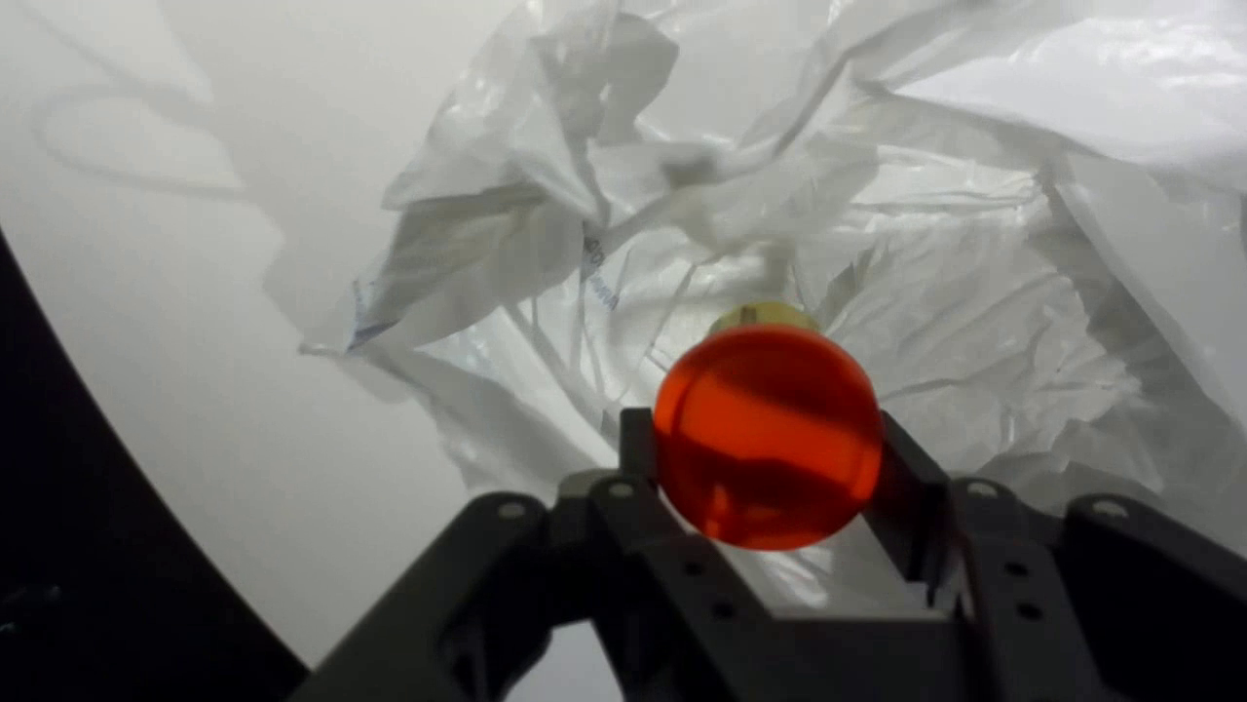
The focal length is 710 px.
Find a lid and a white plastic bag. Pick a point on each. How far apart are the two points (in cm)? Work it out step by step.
Lid: pixel (768, 420), depth ≈ 14.9 cm
White plastic bag: pixel (695, 157), depth ≈ 22.9 cm
Gap across the image ≈ 7.7 cm
Depth gap = 22.9 - 14.9 = 8.0 cm
Total distance = √(gap across the image² + depth gap²) = √(7.7² + 8.0²) = 11.1 cm
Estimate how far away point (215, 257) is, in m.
0.347
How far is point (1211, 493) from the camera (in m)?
0.236
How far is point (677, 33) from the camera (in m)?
0.224
